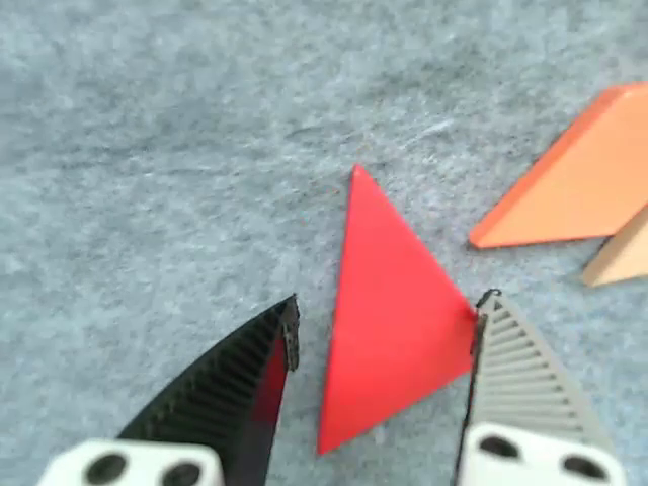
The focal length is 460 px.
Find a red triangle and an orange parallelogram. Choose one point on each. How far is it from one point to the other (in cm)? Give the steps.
Red triangle: pixel (390, 315), depth ≈ 12.6 cm
Orange parallelogram: pixel (587, 177), depth ≈ 10.8 cm
Offset across the image ≈ 5.6 cm
Depth offset = 12.6 - 10.8 = 1.8 cm
Total distance = √(offset across the image² + depth offset²) = √(5.6² + 1.8²) = 5.9 cm
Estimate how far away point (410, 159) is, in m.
0.117
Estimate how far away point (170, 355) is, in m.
0.146
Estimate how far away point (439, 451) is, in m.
0.155
